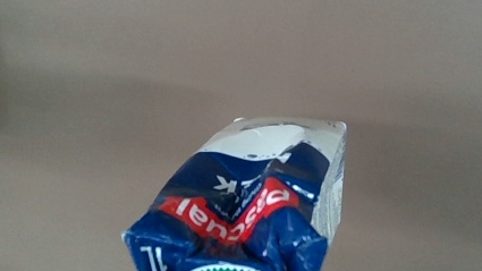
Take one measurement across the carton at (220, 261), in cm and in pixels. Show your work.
Real size ~ 5.4 cm
Opposite edges: (133, 261), (323, 261)
Size in pixels = 323 - 133 = 190 px
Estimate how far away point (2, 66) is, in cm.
49.4
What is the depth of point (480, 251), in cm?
52.7
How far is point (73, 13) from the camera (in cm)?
46.7
